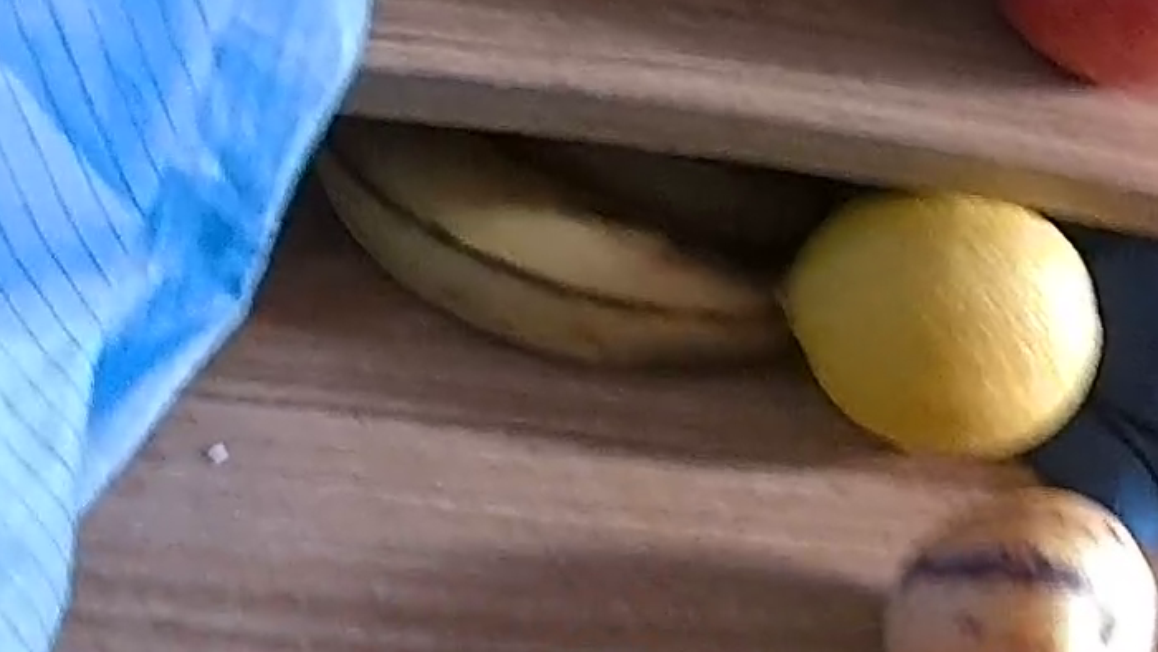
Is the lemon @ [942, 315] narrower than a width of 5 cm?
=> No.
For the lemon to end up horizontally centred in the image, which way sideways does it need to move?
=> Left.
